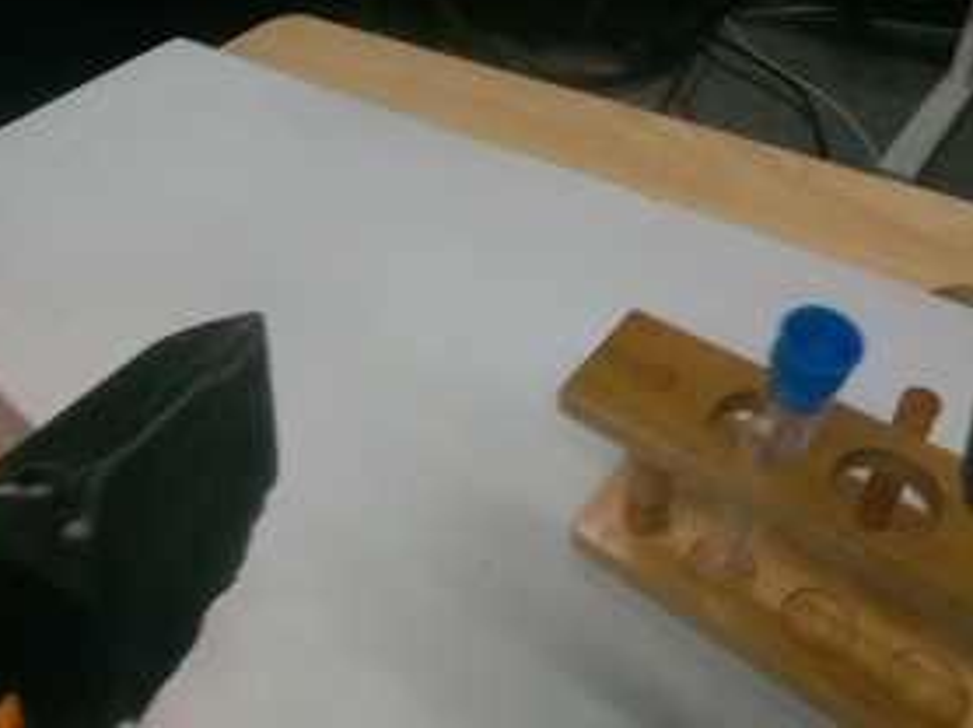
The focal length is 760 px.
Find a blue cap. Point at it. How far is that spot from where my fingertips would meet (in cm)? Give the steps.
Where the fingertips would meet: at (601, 351), depth ≈ 11.2 cm
Blue cap: at (817, 348), depth ≈ 14.6 cm
Ahead = object depth − fingertip depth = 14.6 − 11.2 = 3.4 cm
Right of the fingertips ≈ 4.4 cm
Down from the fingertips ≈ 0.1 cm
Distance = √(ahead² + right² + down²) = √(3.4² + 4.4² + 0.1²) = 5.6 cm
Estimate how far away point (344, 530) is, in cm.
26.3
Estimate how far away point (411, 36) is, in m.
1.586
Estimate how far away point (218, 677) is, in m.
0.231
